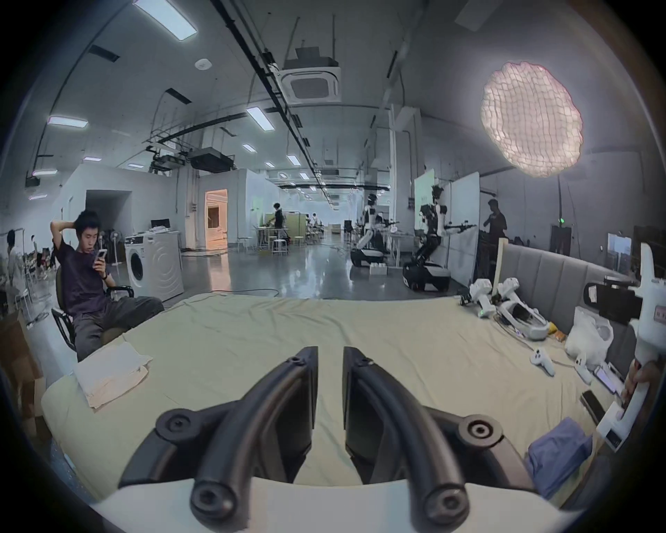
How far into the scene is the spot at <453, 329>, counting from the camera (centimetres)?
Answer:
Around 71 cm
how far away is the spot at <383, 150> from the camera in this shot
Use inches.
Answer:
Around 244 in
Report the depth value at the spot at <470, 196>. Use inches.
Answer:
Around 94 in
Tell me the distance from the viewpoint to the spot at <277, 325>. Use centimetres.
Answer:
Around 75 cm
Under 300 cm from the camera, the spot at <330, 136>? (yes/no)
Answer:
No
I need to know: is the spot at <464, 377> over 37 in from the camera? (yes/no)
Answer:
No
